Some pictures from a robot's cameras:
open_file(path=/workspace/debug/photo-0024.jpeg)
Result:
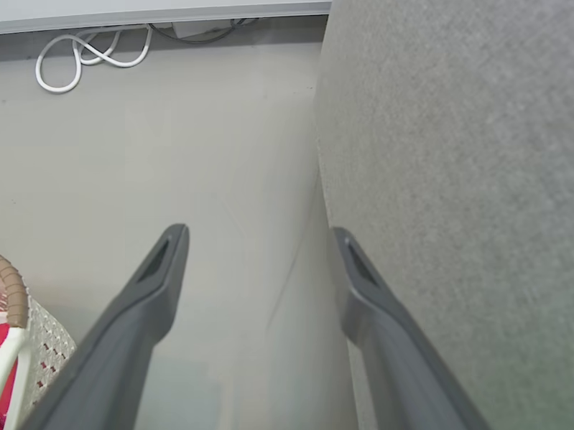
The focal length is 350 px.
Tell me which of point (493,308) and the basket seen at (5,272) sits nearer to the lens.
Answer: Point (493,308).
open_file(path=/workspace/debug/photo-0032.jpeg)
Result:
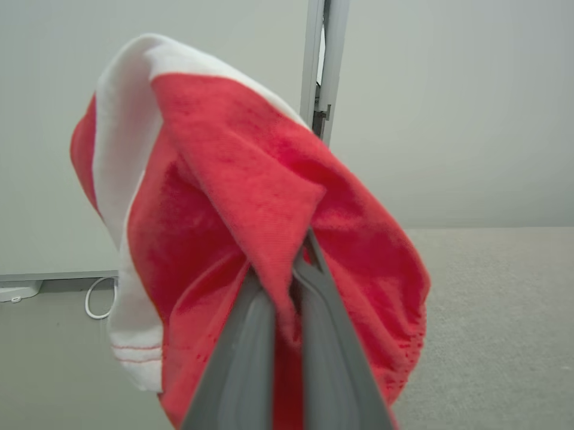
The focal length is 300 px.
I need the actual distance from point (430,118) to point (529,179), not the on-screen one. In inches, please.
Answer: 15.4 inches.
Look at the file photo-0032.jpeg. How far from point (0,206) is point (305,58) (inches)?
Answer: 28.8 inches.
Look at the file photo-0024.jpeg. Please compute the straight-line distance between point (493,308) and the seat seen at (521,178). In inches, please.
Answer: 1.4 inches.
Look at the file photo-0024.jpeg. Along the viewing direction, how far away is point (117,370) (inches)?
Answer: 2.4 inches.
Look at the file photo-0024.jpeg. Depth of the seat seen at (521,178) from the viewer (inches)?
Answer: 3.9 inches.
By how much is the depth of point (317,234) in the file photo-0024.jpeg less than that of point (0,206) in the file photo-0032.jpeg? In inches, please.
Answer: 7.9 inches.
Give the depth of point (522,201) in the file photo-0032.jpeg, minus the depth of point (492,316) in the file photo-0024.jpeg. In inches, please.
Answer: 28.9 inches.
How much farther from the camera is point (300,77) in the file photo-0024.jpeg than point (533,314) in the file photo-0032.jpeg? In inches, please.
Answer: 11.6 inches.
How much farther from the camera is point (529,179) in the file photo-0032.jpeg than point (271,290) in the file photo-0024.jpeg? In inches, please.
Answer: 16.3 inches.
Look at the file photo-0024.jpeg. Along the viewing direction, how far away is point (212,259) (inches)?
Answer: 15.8 inches.
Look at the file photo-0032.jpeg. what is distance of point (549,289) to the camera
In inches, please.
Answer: 12.8 inches.
